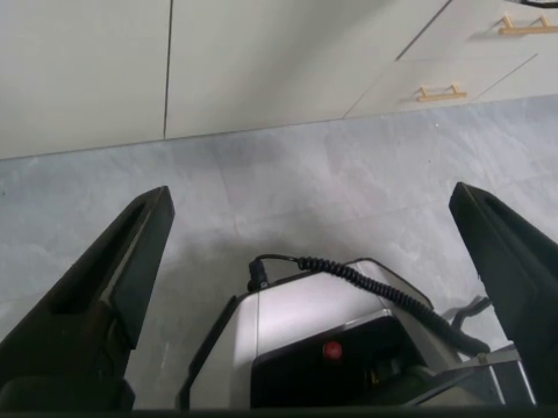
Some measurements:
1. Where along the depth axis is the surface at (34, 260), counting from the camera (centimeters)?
68.0 centimeters
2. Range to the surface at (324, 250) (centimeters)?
88.2 centimeters
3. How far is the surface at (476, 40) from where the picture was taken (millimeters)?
669 millimeters
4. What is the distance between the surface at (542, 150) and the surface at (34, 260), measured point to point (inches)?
56.6 inches
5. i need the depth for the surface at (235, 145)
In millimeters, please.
853 millimeters
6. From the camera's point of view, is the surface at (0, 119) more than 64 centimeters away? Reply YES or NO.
NO
